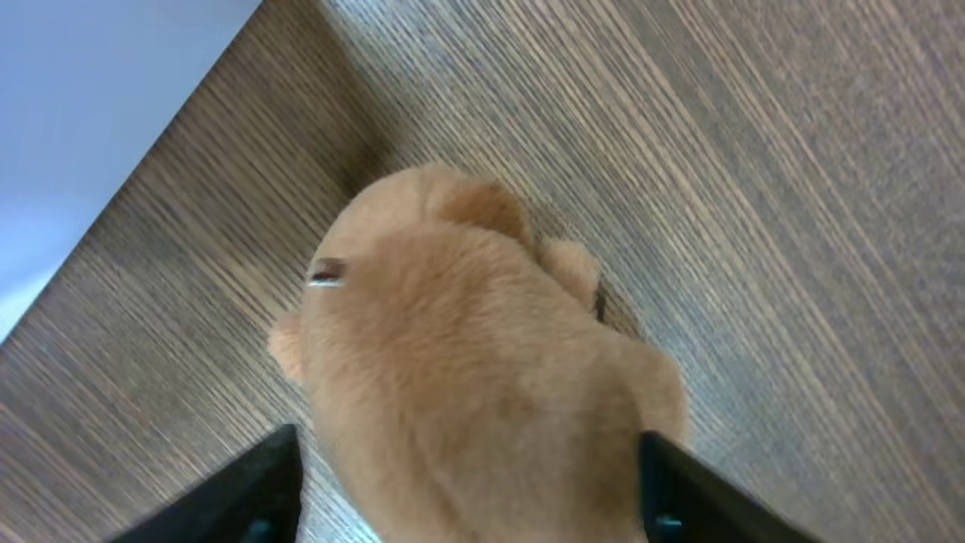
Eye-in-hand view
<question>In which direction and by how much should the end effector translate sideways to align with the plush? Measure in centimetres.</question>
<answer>Right by 0.2 cm</answer>
